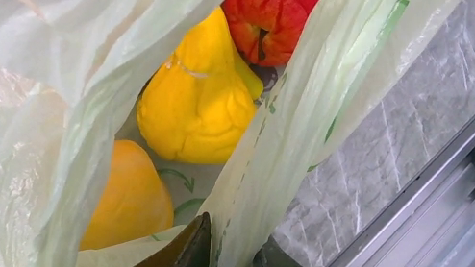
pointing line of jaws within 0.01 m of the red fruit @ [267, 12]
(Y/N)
N
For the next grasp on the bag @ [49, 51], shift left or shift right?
Left, no doubt.
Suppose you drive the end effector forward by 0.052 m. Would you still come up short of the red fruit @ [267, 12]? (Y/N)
Y
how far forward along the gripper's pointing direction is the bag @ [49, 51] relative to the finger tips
About 0.078 m along the axis.
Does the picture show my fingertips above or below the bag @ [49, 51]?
The fingertips appear below the bag @ [49, 51] in the picture.
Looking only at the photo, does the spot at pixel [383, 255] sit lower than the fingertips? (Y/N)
Y.
